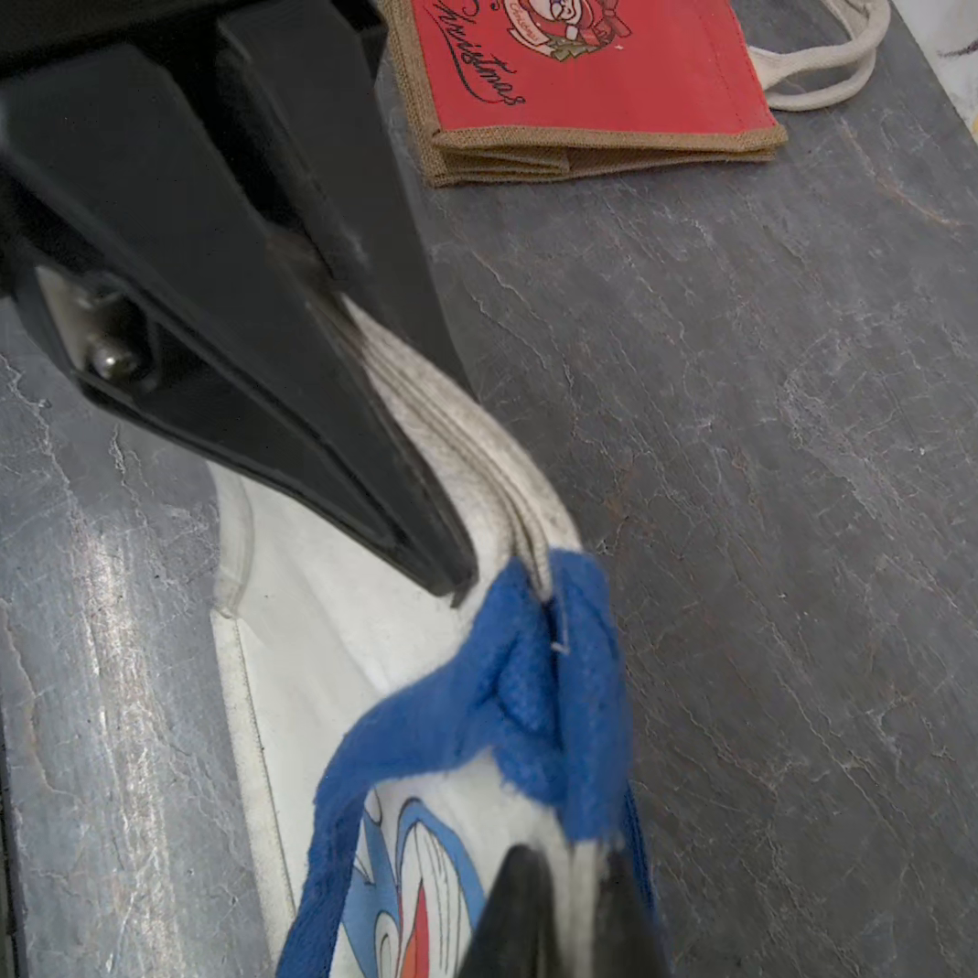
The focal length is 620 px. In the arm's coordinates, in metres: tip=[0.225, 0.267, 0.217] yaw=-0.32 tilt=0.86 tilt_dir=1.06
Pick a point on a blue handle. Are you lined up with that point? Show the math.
Blue handle: at (544, 683)
Where the gripper would land if lowered vertically: (556, 886)
Gap right in the picture ≈ -0.005 m
Gap up in the picture ≈ 0.027 m
Picture right, in the arm's axes = (cos(yaw), sin(yaw)) = (cos(-0.32), sin(-0.32)) = (0.949, -0.315)
Picture up, in the arm's axes = (-sin(yaw), cos(yaw)) = (0.315, 0.949)
Move = gap right × picture right + gap up × picture up = -0.005 × (0.949, -0.315) + 0.027 × (0.315, 0.949) = (0.004, 0.027) m
Goal = tip + move = (0.225, 0.267) + (0.004, 0.027) = (0.229, 0.294) m
Length of the move = √(0.004² + 0.027²) = 0.027 m
Lined up (within 0.02 m)? 0.027 ≥ 0.02, so no
